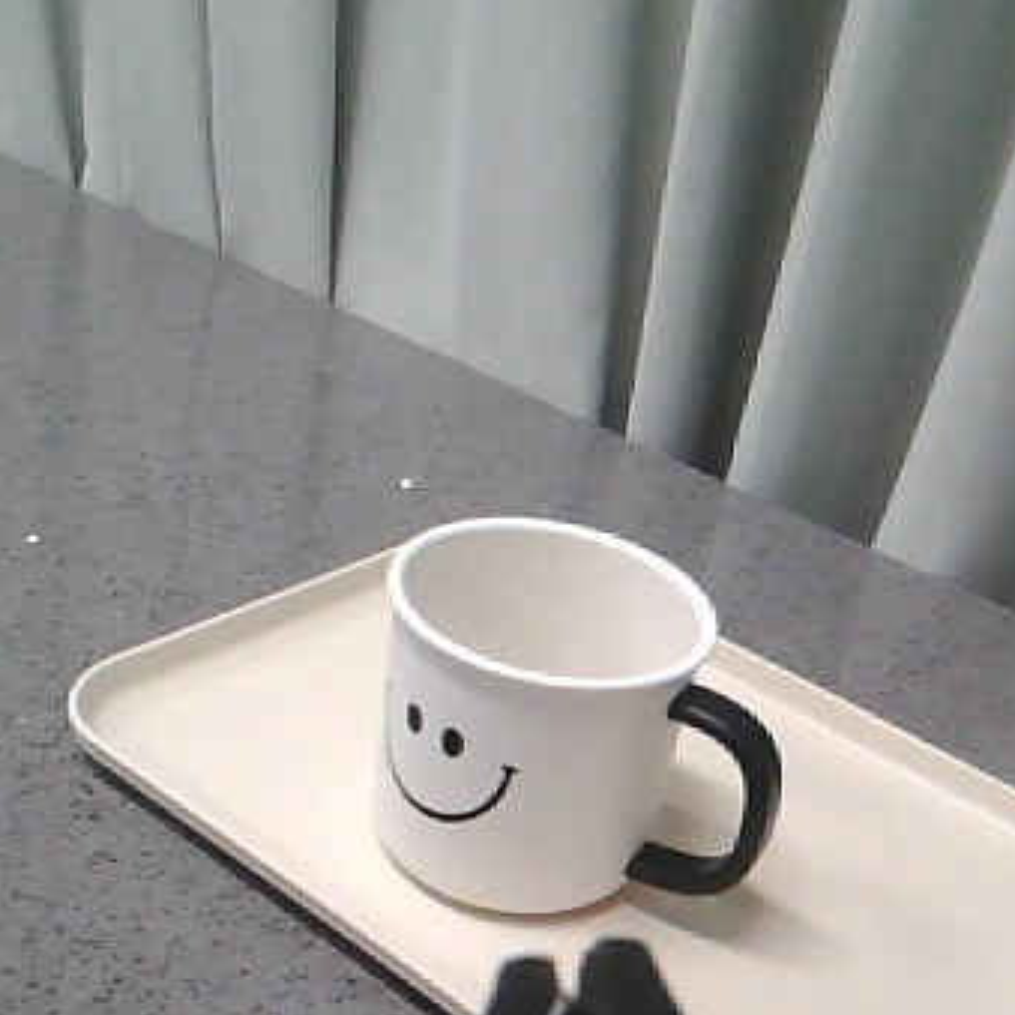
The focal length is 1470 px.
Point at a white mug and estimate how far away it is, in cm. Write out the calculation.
Pixel: (549, 639)
Edges: (577, 528), (577, 905)
Apparent size = 905 - 528 = 377 px
Physical size: about 11.5 cm
Depth = focal length * physical size / apparent size = 1470 * 11.5 / 377 = 44.8 cm
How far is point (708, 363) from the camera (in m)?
0.74
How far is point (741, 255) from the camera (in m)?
0.72
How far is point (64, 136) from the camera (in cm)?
92.8
